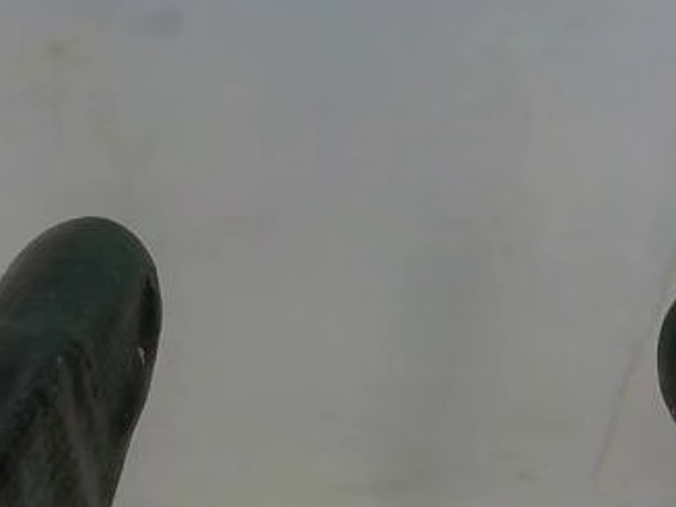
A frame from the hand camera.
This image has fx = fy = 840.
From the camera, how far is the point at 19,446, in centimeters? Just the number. 6.4
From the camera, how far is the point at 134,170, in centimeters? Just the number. 63.5
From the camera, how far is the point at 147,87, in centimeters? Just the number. 60.2
